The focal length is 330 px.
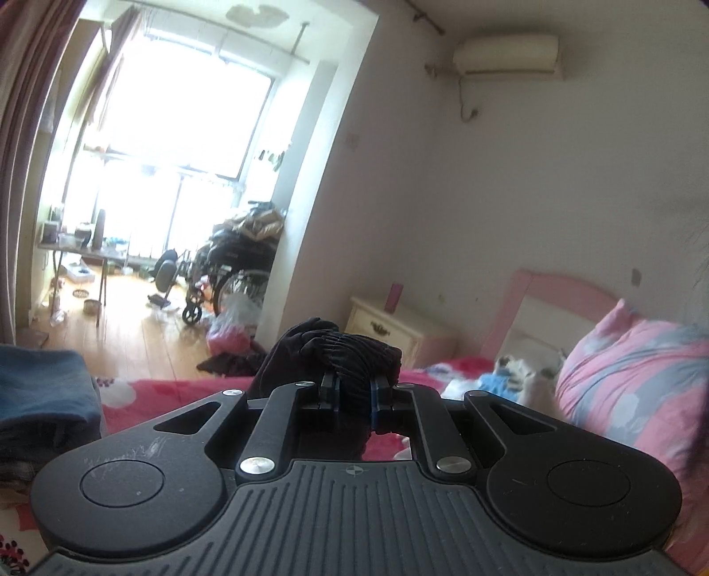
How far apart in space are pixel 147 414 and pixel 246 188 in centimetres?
294.3

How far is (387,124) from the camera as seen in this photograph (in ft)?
6.348

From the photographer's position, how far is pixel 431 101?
205.6 cm

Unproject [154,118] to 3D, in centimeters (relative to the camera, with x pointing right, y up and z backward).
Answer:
(-186.3, 159.7, -233.1)

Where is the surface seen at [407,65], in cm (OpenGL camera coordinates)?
(32.8, 150.9, -183.8)

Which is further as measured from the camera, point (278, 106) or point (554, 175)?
point (278, 106)

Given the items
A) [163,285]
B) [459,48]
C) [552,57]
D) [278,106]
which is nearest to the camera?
[552,57]

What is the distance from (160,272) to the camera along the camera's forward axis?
207.4 cm

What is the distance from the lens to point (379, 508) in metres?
0.050

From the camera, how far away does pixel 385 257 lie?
2212mm

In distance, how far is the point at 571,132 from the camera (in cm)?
141.8

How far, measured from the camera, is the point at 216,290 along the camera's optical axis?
2.109m

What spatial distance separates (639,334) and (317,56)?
291.9cm

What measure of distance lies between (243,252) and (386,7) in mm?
1916

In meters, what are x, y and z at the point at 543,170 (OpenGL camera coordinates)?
(1.025, 0.675, -1.556)

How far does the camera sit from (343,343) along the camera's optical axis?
0.125 m

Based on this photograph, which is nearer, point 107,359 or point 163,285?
point 107,359

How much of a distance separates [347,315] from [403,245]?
1.972 feet

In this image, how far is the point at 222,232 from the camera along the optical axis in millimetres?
2099

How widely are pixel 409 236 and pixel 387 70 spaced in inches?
44.63

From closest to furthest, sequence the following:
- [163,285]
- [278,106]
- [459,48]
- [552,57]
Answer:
[552,57], [459,48], [163,285], [278,106]

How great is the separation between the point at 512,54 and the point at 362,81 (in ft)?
3.073
